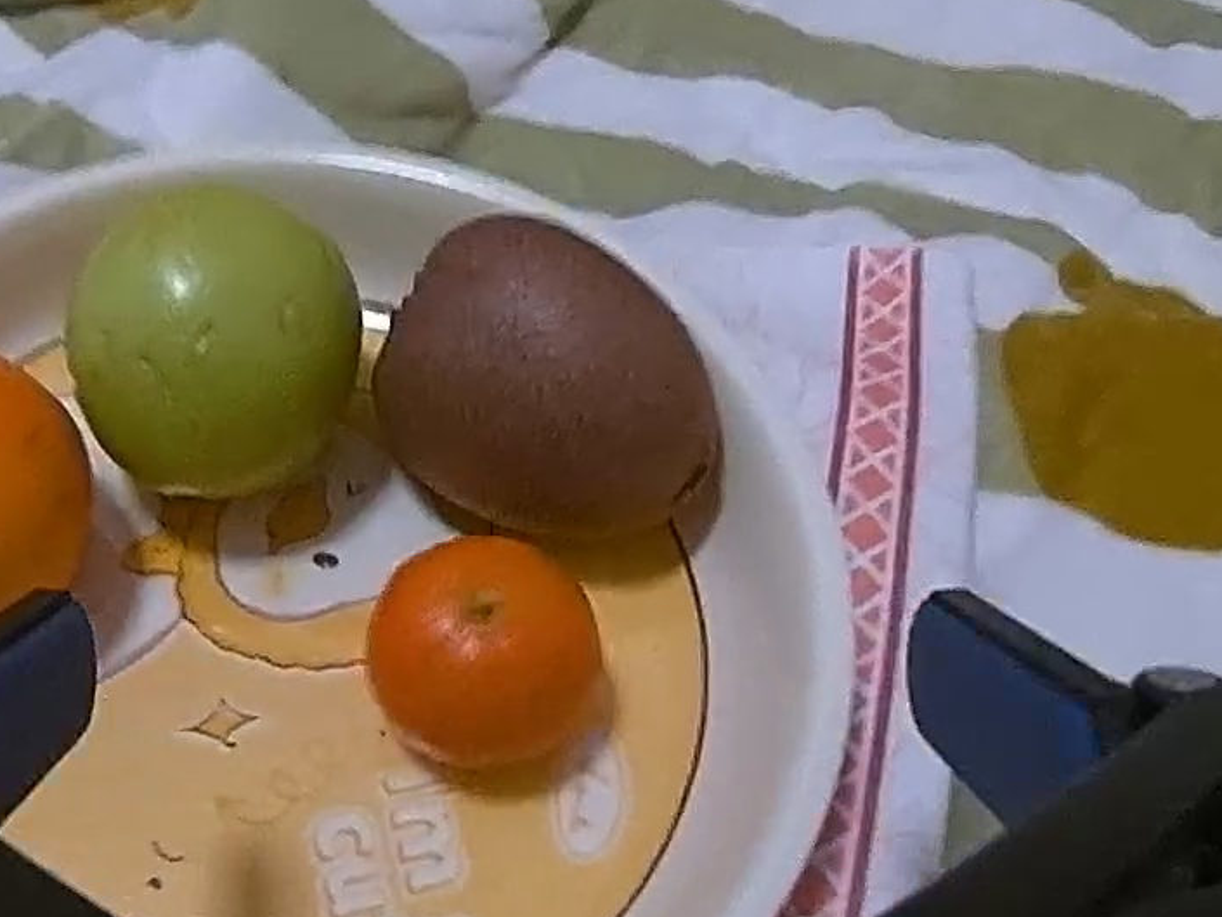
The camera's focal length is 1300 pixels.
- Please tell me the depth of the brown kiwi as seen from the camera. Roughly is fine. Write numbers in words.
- Twenty-two centimetres.
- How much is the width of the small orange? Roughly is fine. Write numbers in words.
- Four centimetres.
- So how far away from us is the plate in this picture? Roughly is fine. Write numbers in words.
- Twenty-one centimetres.
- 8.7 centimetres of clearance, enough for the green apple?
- Yes.
